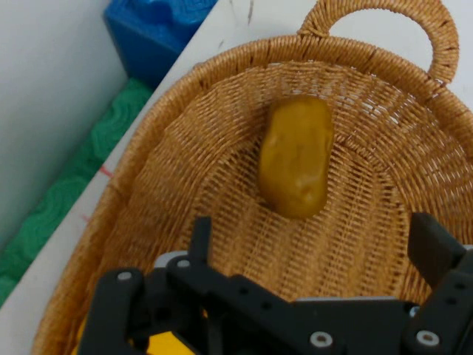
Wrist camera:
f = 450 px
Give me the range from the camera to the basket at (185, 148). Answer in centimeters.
34.8
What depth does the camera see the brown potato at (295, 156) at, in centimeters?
31.6
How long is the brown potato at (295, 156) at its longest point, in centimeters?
9.2
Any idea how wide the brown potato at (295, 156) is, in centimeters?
4.9
